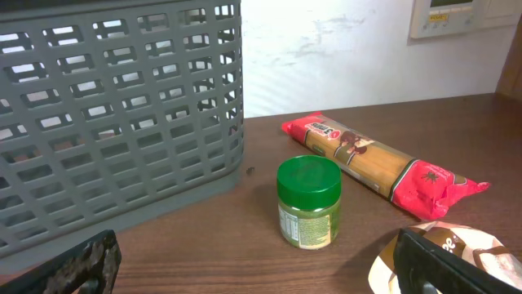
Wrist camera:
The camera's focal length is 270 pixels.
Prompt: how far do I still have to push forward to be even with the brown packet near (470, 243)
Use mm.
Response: 108 millimeters

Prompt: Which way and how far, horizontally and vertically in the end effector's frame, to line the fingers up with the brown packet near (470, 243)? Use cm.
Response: 19.0 centimeters right / 10.7 centimeters down

